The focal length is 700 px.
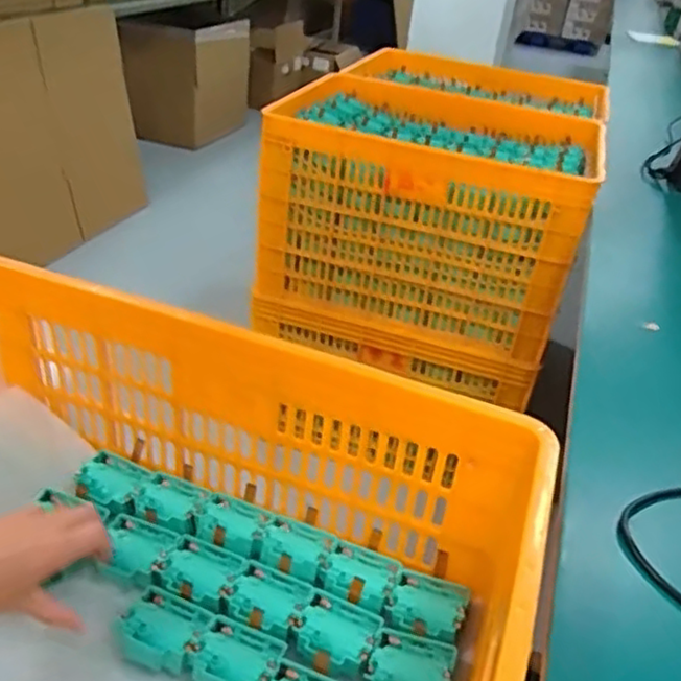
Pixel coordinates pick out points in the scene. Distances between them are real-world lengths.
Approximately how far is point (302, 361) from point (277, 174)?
817 millimetres

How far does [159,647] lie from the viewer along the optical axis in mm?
624

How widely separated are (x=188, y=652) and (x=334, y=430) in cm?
24.0

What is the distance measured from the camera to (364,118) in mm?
1598

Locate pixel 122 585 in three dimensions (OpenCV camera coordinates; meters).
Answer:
(-0.222, 0.249, 0.717)

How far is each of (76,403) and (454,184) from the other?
822 mm

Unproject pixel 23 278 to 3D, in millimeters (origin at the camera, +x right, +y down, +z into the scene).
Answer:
(-346, -68, 768)

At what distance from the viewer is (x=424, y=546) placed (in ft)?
2.409

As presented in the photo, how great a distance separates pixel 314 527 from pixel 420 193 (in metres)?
0.787

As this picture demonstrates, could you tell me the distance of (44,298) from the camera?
77.3 cm

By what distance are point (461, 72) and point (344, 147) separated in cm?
96.0

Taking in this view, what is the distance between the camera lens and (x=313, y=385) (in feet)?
2.243

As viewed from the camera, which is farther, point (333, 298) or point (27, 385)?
point (333, 298)

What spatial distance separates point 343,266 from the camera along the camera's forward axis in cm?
150.8

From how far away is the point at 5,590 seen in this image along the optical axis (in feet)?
1.869

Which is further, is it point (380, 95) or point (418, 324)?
point (380, 95)

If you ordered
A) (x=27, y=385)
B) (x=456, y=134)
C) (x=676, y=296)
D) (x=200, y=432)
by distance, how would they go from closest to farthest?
(x=200, y=432) < (x=27, y=385) < (x=676, y=296) < (x=456, y=134)

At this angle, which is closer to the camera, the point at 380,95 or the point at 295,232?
the point at 295,232

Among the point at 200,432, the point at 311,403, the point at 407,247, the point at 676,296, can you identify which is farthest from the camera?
the point at 407,247

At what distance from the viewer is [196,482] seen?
81.2 centimetres

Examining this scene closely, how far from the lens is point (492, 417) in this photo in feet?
2.038

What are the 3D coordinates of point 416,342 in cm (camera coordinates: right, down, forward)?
(16.5, 0.3, 153.3)

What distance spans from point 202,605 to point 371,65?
1.592 metres
